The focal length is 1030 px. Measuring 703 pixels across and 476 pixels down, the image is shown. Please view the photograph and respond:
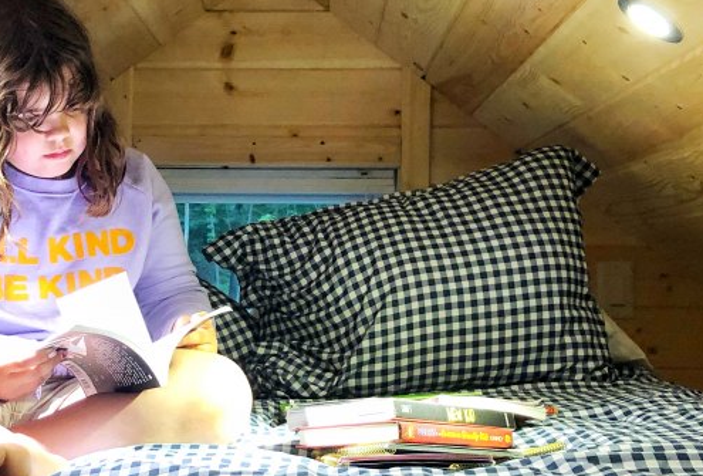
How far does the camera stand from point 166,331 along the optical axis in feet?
5.46

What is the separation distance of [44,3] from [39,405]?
0.60 meters

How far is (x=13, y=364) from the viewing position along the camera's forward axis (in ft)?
4.14

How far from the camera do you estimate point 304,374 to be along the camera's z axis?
1.84m

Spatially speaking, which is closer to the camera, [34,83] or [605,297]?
[34,83]

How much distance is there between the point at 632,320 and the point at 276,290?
1.02 m

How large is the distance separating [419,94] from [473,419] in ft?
4.14

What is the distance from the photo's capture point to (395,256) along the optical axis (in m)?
1.91

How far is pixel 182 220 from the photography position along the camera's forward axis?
2622mm

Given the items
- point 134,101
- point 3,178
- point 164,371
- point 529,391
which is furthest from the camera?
point 134,101

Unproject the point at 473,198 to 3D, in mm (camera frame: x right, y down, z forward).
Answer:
(234, -77, 2014)

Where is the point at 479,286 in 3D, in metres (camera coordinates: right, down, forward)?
(0.23, 0.09, 1.89)

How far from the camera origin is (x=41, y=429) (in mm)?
1404

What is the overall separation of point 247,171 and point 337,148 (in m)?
0.23

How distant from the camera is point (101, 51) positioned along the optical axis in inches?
88.9

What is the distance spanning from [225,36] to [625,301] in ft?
3.84

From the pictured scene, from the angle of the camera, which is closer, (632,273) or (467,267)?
(467,267)

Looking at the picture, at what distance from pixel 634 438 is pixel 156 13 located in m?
1.45

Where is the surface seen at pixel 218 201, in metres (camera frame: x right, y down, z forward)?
(-0.34, -0.09, 2.61)

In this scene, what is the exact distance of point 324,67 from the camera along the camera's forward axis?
2526mm

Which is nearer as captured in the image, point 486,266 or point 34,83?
point 34,83

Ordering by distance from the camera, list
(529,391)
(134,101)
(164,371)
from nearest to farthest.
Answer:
(164,371), (529,391), (134,101)

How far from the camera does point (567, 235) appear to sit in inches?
78.0
